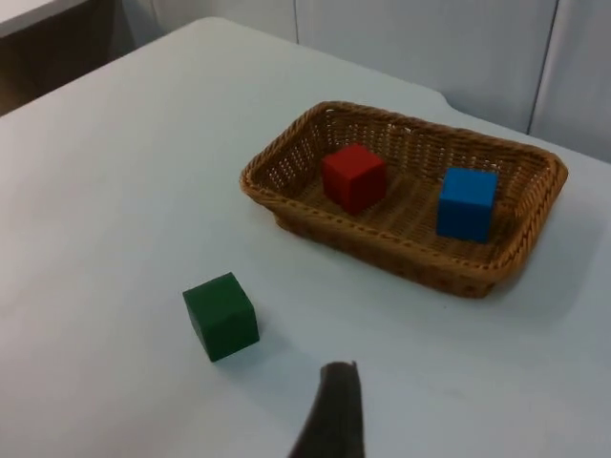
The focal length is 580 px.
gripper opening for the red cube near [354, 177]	7 cm.
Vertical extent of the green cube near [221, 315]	5 cm.
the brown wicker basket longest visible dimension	29 cm.
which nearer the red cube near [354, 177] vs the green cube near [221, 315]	The green cube.
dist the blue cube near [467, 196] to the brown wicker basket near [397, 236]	9 cm.
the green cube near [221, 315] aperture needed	5 cm.
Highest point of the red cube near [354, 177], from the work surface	6 cm.
